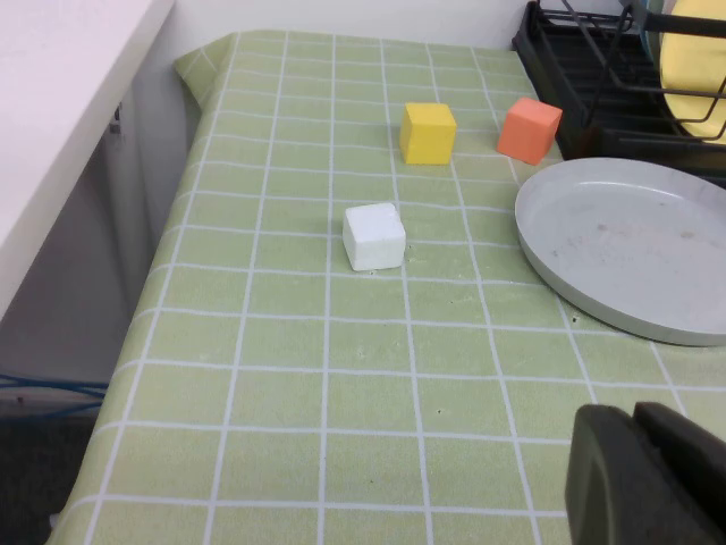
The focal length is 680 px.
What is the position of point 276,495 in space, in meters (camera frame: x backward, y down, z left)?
(-0.326, 0.101, 0.039)

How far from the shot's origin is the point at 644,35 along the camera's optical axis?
655 millimetres

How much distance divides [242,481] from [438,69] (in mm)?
530

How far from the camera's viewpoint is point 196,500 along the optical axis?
32.1cm

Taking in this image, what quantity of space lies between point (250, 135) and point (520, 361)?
1.029 feet

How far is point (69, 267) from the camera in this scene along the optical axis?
1030 millimetres

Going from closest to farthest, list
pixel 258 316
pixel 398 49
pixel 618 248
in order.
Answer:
pixel 258 316, pixel 618 248, pixel 398 49

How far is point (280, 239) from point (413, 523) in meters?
0.23

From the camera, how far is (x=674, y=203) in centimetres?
55.2

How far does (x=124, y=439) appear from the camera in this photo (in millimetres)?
343

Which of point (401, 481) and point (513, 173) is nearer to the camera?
point (401, 481)

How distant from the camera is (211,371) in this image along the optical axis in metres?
0.38

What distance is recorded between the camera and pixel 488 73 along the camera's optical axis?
2.397 ft

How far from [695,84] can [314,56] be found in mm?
373

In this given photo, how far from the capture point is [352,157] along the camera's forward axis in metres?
0.57

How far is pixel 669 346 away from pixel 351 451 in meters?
0.21

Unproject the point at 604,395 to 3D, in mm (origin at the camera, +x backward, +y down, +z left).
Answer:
(-390, 64, -139)

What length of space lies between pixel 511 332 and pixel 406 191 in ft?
0.54

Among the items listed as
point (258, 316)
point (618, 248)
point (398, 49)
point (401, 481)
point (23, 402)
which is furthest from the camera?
point (23, 402)

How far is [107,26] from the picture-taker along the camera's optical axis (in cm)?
62.8

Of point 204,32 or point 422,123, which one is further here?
point 204,32

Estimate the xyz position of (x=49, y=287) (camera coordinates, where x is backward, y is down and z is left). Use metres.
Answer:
(-1.060, 0.009, 0.475)

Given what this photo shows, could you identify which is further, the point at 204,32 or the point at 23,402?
the point at 23,402
